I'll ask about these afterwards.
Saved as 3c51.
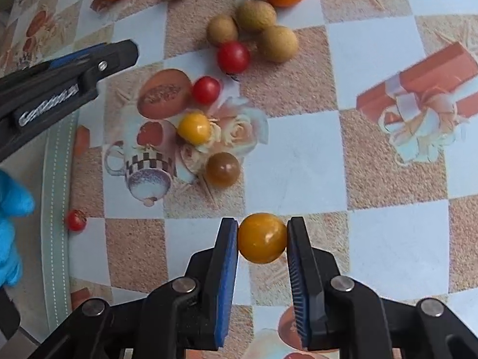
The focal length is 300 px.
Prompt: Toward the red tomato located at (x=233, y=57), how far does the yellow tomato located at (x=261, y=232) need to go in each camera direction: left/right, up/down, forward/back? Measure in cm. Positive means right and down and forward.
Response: (-1.8, -9.2, 8.2)

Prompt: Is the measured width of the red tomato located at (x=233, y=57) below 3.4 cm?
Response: yes

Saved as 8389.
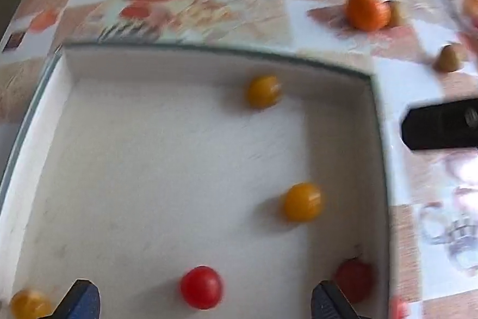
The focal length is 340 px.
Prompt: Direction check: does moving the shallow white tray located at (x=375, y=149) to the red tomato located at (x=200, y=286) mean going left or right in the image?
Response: left

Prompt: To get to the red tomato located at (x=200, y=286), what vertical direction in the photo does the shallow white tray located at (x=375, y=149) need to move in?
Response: down

